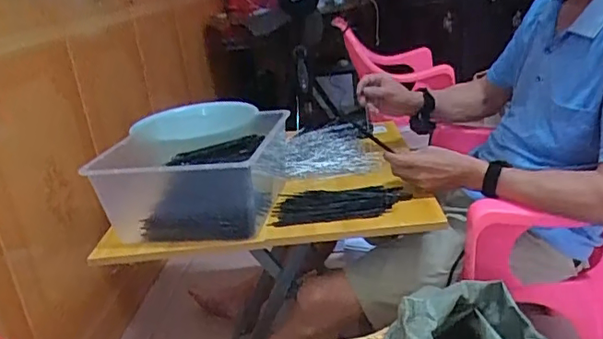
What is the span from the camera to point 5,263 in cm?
104.9

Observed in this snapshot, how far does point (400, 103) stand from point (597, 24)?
0.355 m

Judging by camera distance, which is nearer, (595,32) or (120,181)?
(120,181)

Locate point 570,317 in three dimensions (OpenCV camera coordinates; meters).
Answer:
(0.515, 0.284, 1.032)

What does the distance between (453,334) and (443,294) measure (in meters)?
0.123

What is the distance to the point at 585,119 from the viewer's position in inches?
35.07

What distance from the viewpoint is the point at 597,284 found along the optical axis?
1.038 meters

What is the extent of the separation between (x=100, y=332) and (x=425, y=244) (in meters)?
0.913

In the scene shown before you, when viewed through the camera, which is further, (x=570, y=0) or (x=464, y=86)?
(x=464, y=86)

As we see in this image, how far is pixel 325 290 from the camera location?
3.109ft

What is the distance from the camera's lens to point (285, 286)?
113.6cm

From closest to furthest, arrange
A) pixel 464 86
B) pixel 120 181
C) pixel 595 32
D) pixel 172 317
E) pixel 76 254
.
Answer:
pixel 120 181 → pixel 595 32 → pixel 464 86 → pixel 76 254 → pixel 172 317

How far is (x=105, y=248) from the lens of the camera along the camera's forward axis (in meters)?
0.907

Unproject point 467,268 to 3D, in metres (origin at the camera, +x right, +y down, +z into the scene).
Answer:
(0.292, 0.174, 0.945)

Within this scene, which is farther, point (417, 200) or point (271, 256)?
point (271, 256)

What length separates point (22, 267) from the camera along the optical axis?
1092 millimetres

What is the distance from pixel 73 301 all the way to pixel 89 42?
2.143 feet

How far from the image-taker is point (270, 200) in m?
0.943

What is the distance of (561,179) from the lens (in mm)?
840

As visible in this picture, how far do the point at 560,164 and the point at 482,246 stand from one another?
0.191 metres

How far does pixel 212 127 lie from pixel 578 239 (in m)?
0.748

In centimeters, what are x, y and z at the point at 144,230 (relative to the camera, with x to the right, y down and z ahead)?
(-25.6, 10.0, 87.5)

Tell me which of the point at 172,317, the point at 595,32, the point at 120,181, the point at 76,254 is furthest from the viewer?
the point at 172,317
